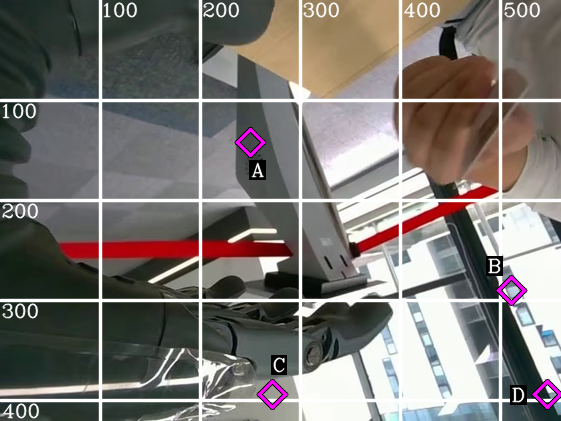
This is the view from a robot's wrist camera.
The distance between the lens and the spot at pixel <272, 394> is 10 ft.
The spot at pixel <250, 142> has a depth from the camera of 4 ft.
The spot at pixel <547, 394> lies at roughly 9 ft from the camera.
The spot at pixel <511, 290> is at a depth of 10 ft.
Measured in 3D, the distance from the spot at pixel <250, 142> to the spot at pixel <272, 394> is 8 ft.
